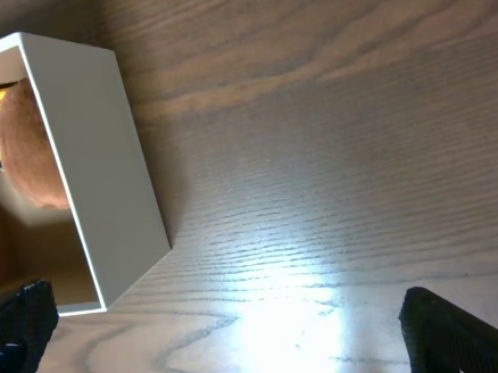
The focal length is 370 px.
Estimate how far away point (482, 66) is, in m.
0.244
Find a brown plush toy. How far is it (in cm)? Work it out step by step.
Pixel: (27, 156)
Edges: (6, 93), (42, 206)
Span in the image = sqrt((42 - 6)^2 + (206 - 93)^2) = 119 px
True span: about 8.7 cm
Distance from the camera = focal length * true span / span in the image = 370 * 8.7 / 119 = 27.1 cm
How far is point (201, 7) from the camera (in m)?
0.290
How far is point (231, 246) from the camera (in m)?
0.323
